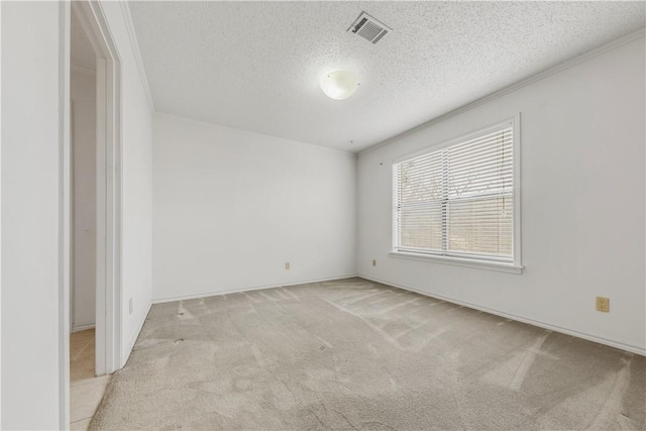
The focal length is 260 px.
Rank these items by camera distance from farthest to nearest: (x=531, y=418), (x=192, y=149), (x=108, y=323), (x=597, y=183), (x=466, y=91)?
(x=192, y=149), (x=466, y=91), (x=597, y=183), (x=108, y=323), (x=531, y=418)

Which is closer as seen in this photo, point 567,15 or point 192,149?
point 567,15

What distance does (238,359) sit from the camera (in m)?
1.83

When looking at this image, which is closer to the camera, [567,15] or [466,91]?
[567,15]

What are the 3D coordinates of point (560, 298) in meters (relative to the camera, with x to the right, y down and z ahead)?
(2.09, 0.73, 2.28)

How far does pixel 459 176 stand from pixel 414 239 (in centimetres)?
111

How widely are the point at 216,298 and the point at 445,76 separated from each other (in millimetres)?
3590

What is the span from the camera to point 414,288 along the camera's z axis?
3689 millimetres

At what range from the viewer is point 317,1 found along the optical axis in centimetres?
164

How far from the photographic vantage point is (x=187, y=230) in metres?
3.37

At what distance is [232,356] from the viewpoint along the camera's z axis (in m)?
1.88

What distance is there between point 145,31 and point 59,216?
1732 mm

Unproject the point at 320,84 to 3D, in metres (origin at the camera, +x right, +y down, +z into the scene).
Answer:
(-0.02, -1.28, 2.52)

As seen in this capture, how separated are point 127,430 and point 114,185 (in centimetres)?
135

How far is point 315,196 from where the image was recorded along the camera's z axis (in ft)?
14.6

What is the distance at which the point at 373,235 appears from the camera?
4.48 meters

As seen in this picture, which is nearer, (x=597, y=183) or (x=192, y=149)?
(x=597, y=183)

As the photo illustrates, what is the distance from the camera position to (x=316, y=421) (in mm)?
1267

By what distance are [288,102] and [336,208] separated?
2.18 m

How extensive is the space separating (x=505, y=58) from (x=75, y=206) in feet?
13.4

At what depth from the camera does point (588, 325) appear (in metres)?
2.11

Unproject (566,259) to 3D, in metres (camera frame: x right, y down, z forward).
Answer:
(2.11, 0.39, 2.25)

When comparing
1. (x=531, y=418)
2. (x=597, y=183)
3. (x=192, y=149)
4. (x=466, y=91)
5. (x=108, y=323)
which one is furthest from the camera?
(x=192, y=149)
